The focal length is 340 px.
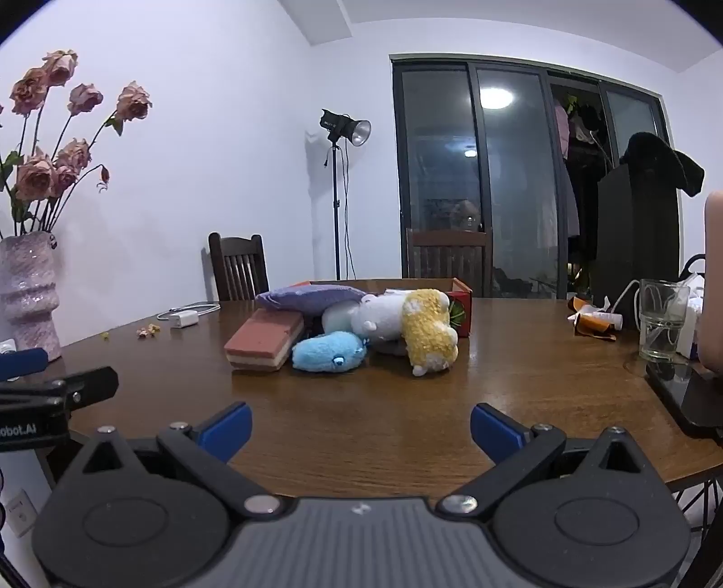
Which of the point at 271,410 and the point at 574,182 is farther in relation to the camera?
the point at 574,182

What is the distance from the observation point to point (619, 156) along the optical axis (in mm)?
1757

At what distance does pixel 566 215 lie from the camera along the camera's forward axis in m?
1.969

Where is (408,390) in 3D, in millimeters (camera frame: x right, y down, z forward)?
(46, 62, 325)

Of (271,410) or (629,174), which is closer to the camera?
(271,410)

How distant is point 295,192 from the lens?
1.927 metres

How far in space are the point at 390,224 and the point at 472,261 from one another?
845mm

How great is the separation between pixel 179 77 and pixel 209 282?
0.781 metres

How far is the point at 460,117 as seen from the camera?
1999 mm

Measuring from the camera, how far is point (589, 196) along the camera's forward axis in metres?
2.160

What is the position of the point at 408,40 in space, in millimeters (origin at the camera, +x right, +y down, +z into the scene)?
(344, -2124, 1794)

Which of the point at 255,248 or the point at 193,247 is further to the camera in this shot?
the point at 255,248

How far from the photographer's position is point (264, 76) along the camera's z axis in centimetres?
135.6

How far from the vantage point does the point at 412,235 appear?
149.6 centimetres

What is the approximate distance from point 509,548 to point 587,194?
3.033 metres

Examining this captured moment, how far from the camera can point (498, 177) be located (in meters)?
2.060

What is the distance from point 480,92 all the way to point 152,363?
8.421 feet

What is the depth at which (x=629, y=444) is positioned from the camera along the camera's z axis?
65mm

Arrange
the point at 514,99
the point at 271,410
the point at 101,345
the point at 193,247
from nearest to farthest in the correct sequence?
the point at 271,410, the point at 101,345, the point at 193,247, the point at 514,99

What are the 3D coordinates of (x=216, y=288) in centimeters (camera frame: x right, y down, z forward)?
(-55.0, -14.6, 118.3)

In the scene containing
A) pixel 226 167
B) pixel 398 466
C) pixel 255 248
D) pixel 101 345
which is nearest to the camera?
pixel 398 466

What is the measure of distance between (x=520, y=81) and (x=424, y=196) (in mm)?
1259

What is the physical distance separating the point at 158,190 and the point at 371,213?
1528 mm
